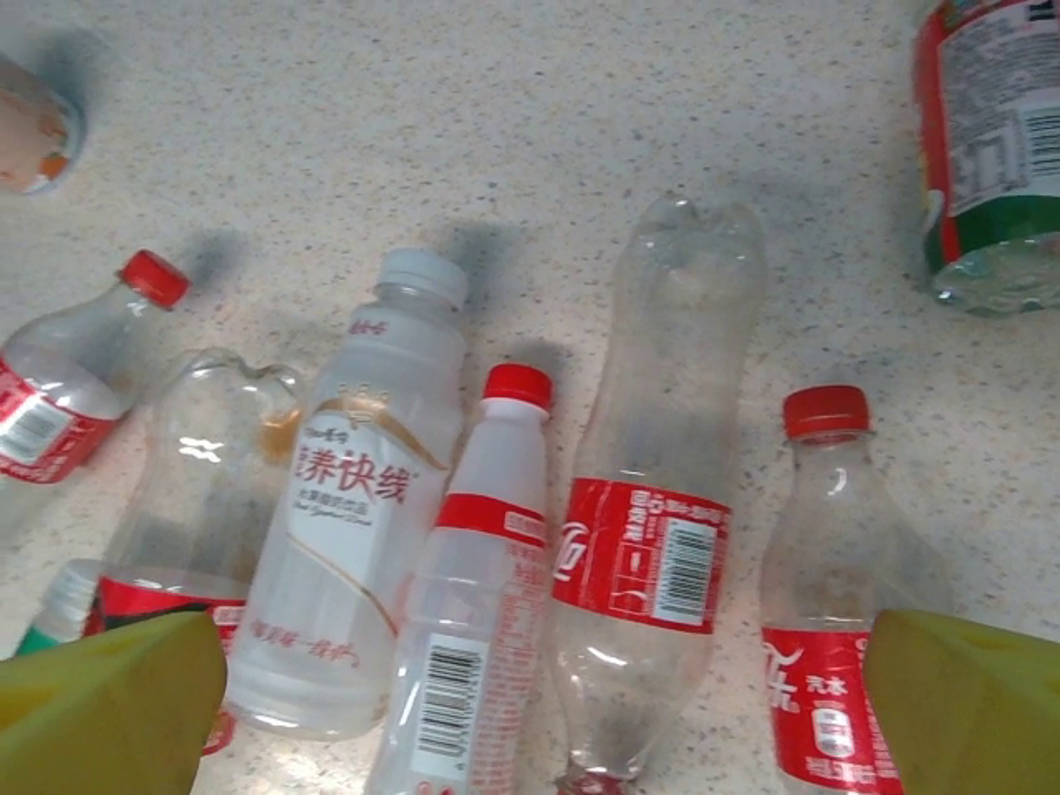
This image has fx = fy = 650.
How far does the capless cola bottle @ (655, 530) sit from the white-capped bottle @ (356, 547)?
=> My estimate is 4.4in.
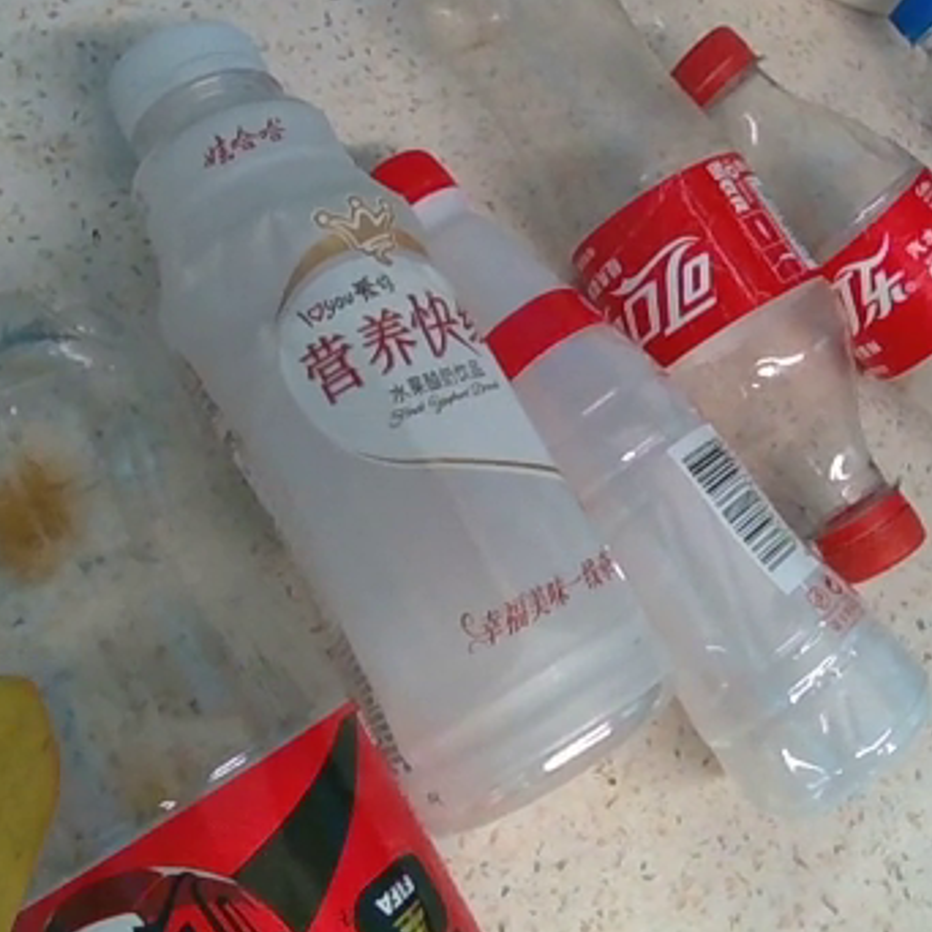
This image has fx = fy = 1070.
How far does the red-labelled bottle @ (262, 914) sit from the white-labelled bottle @ (399, 464)?
=> My estimate is 3.4in.
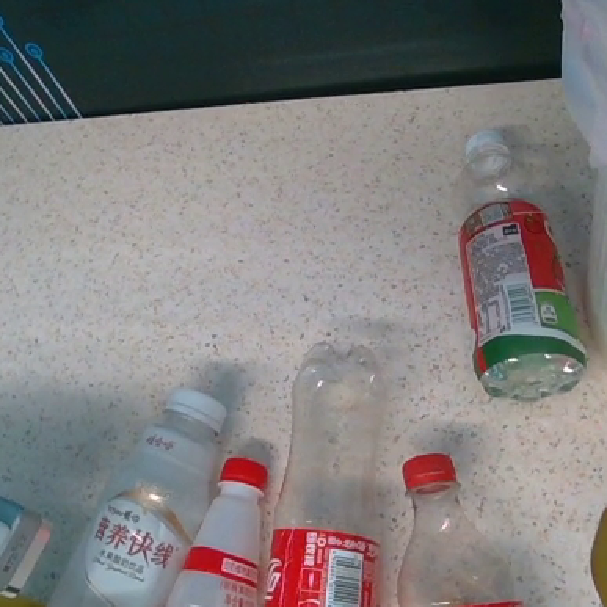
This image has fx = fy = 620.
How far does the red-capped bottle @ (449, 556) sit from the capless red-labelled bottle @ (327, 526)?
=> My estimate is 2.6in.
